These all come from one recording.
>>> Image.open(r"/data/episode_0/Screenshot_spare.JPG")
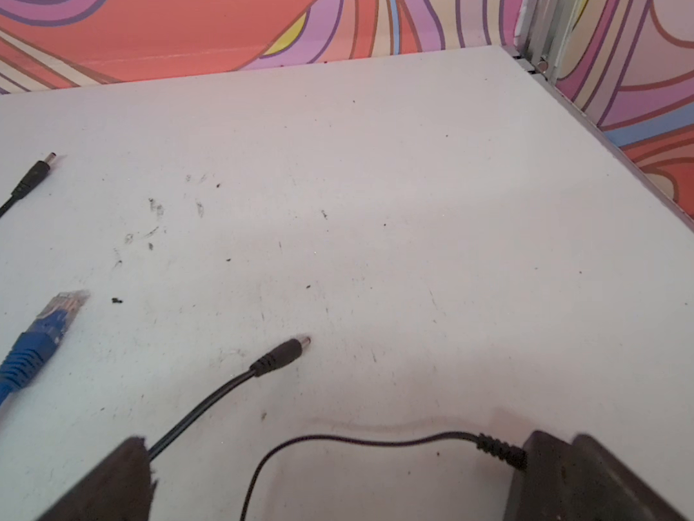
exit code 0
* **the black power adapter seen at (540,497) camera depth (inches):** 5.6
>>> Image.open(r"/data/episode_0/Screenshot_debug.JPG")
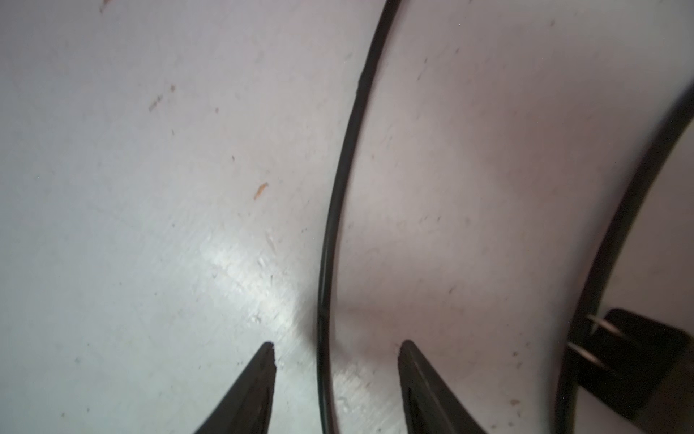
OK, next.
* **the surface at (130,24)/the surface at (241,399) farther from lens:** surface at (130,24)
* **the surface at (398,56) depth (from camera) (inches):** 4.4
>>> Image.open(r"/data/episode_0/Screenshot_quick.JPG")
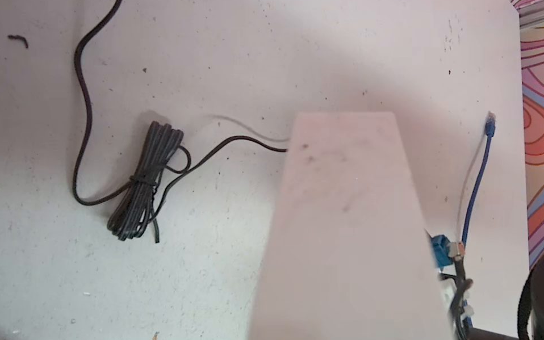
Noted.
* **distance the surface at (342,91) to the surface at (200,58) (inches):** 5.4
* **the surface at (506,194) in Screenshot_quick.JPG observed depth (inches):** 22.5
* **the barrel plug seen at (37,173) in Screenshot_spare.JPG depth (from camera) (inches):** 10.7
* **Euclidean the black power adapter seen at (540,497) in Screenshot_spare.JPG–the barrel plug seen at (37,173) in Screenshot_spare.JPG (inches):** 12.2
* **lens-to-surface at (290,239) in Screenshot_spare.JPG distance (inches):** 9.6
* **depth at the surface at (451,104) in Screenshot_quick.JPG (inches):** 18.6
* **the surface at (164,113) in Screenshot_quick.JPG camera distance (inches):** 9.5
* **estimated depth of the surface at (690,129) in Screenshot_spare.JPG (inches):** 11.9
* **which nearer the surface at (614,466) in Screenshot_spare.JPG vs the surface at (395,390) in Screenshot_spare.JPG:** surface at (614,466) in Screenshot_spare.JPG
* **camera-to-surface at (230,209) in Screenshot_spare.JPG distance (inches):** 10.2
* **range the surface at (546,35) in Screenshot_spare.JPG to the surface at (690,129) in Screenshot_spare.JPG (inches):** 6.8
